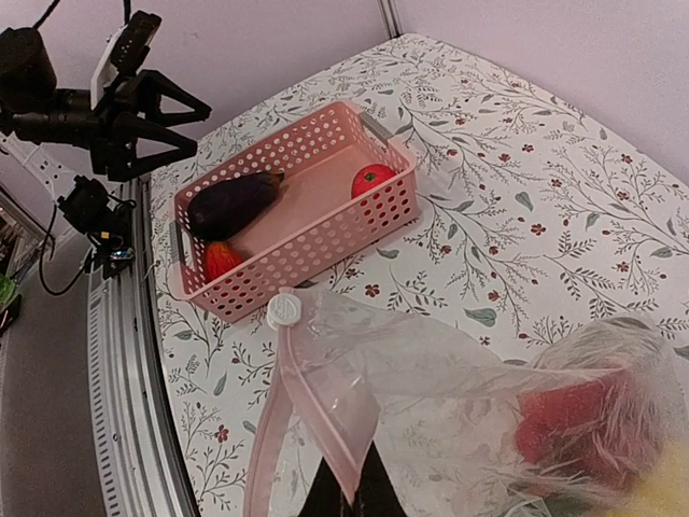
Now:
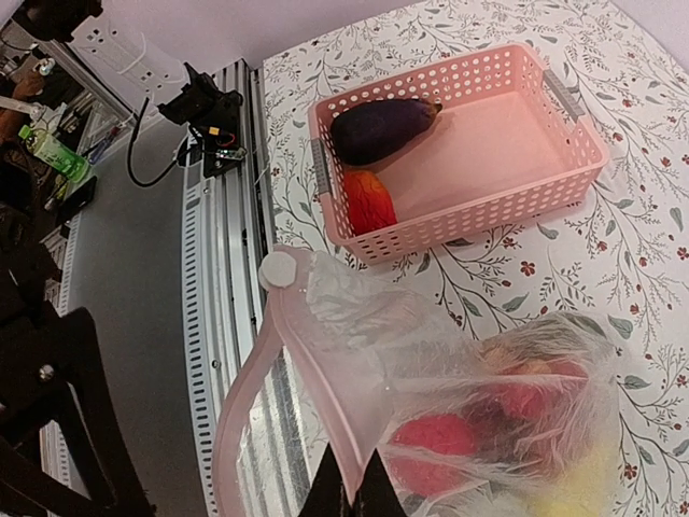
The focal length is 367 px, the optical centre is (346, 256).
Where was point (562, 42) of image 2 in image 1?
[398, 91]
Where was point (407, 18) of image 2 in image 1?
[265, 110]
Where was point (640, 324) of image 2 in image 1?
[503, 308]
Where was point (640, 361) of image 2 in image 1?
[514, 343]
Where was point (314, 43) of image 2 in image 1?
hidden
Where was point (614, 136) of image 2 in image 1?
[448, 152]
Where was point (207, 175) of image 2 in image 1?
[105, 276]
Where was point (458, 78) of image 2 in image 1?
[293, 145]
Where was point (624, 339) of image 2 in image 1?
[489, 327]
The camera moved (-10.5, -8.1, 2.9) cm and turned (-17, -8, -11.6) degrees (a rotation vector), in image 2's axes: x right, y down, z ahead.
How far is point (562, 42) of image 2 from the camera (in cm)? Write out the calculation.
Match in image 1: (398, 91)
Lens distortion: too large to triangulate
Estimated depth ≈ 45.3 cm
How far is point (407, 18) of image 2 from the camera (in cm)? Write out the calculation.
Match in image 1: (265, 110)
Lens distortion: too large to triangulate
Estimated depth ≈ 57.9 cm
